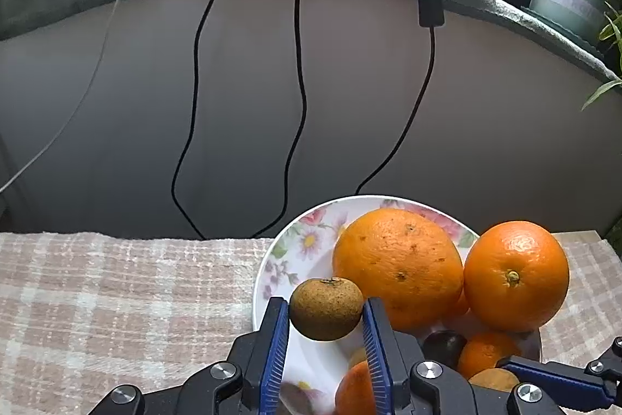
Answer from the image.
<question>Is the small brown fruit at (327, 309) more than 5 centimeters in width?</question>
<answer>no</answer>
<question>what depth is the checked cloth at (61, 305) at
[cm] Roughly is fine.</question>
<answer>~15 centimeters</answer>
<question>Tell me how far into the scene the small brown fruit at (327, 309) sits, measured from the camera. [cm] Roughly is fine.</question>
<answer>~11 centimeters</answer>
<question>How far back from the lens is the flowered plate at (278, 250) in cm? Roughly is fine.</question>
<answer>~18 centimeters</answer>
